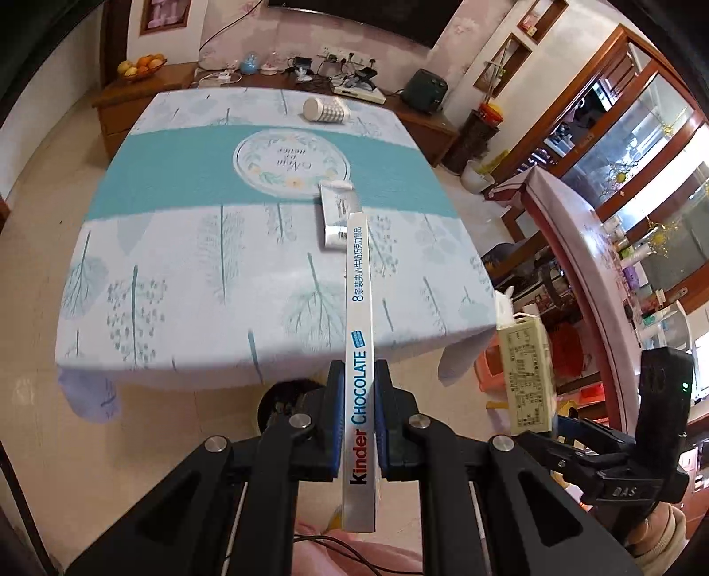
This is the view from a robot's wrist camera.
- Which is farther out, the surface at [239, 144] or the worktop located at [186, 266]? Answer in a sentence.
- The surface at [239, 144] is more distant.
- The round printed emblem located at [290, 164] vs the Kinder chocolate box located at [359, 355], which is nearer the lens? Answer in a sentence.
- The Kinder chocolate box is closest.
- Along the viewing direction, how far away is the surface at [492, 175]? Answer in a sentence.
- It's about 1894mm away.
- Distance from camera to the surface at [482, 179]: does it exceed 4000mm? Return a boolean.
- false
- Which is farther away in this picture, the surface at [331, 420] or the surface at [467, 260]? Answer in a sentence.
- The farther one is the surface at [467, 260].
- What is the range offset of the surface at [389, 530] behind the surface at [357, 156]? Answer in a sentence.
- Depth difference is 263mm.
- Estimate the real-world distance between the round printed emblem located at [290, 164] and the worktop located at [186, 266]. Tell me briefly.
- 243mm
